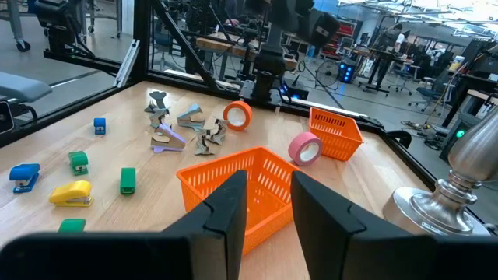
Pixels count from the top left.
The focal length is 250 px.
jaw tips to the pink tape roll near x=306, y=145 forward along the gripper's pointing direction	32.3cm
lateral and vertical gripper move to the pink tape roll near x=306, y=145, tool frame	Right by 9.5cm and down by 11.2cm
